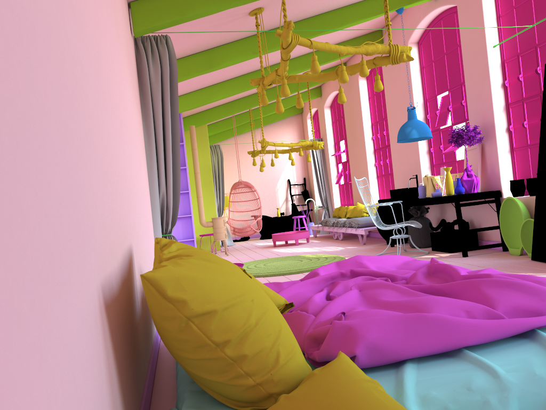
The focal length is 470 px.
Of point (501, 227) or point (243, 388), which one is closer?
point (243, 388)

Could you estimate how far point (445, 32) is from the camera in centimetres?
754

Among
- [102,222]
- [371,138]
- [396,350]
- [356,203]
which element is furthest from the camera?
[356,203]

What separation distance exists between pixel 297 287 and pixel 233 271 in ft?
3.51

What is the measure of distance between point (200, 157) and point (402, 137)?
18.8 ft

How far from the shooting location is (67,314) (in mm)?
1011

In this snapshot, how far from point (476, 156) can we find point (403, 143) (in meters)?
2.30

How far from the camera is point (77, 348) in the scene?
3.47ft

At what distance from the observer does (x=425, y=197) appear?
734 cm

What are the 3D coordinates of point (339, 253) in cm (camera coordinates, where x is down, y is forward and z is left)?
(74, 807, -114)

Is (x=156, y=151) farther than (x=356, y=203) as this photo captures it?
No

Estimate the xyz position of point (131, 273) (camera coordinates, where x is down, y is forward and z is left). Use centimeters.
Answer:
(30, 231, 69)

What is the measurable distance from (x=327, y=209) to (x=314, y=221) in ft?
5.88

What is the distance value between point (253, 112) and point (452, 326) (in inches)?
447

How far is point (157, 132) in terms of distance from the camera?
15.3 ft

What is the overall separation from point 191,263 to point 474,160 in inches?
236

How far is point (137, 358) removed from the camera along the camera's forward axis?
2166 millimetres

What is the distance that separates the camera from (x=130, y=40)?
167 inches

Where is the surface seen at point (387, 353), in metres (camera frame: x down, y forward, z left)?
(0.56, 1.85, -0.45)

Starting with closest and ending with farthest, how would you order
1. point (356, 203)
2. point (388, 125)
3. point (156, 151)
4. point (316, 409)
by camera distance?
point (316, 409) < point (156, 151) < point (388, 125) < point (356, 203)

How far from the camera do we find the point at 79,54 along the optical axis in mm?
1497

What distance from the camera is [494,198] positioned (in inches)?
250
